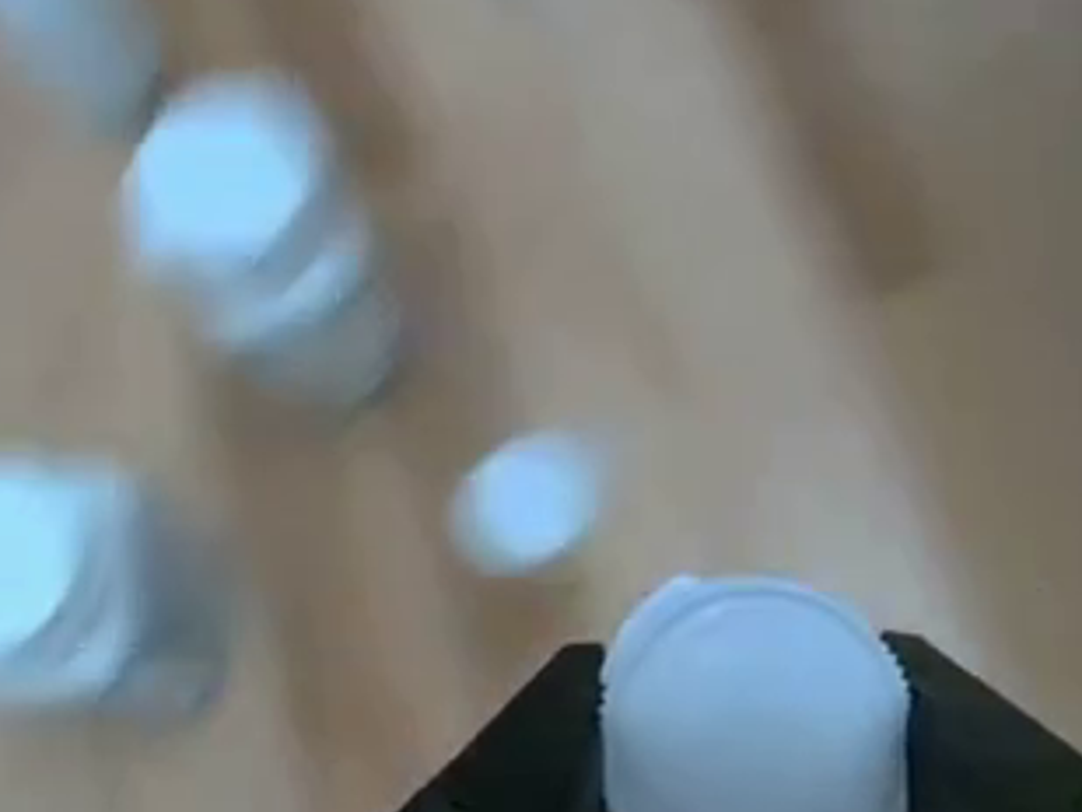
Question: Taking the top-left corner as the origin, which would have the minimum y pixel coordinate, the small white-capped bottle seen at (250,225) or the pale round cap seen at (754,687)?
Answer: The small white-capped bottle.

Question: If x were measured rightward from the left edge, which of the small white-capped bottle seen at (250,225) and the image centre would have the higher x, the object or the centre?
Answer: The centre.

Question: If someone looked at this image through the back of the sheet, on which side of the small white-capped bottle seen at (250,225) would they see the pale round cap seen at (754,687), left or right?
Answer: Left.

Question: Sliding a ruler held flat across the picture from its bottom edge upward, which of the small white-capped bottle seen at (250,225) or the pale round cap seen at (754,687) does the ruler reach first?
Answer: The pale round cap.

